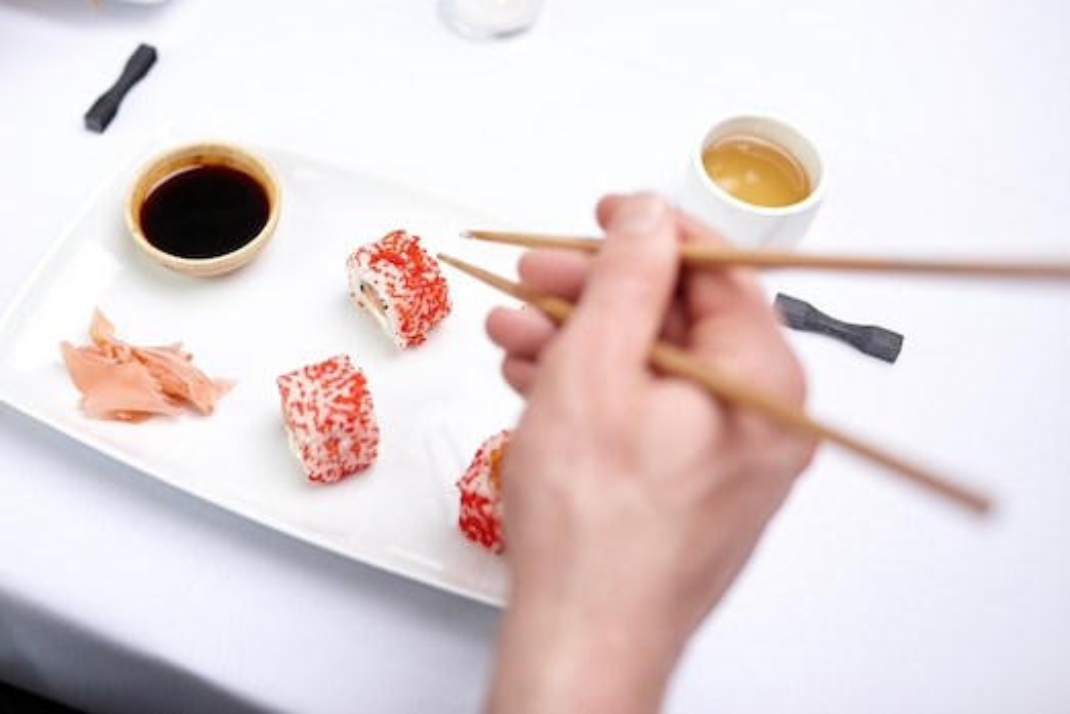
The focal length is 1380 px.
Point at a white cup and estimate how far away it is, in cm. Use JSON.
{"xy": [743, 181], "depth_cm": 58.6}
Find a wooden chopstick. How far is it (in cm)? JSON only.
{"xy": [745, 397], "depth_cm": 40.5}
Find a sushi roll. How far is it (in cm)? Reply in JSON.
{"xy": [328, 419], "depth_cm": 51.0}
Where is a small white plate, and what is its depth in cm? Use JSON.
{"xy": [279, 343], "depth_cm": 57.9}
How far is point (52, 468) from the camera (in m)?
0.55
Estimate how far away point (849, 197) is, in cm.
62.6
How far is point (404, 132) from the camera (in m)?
0.65
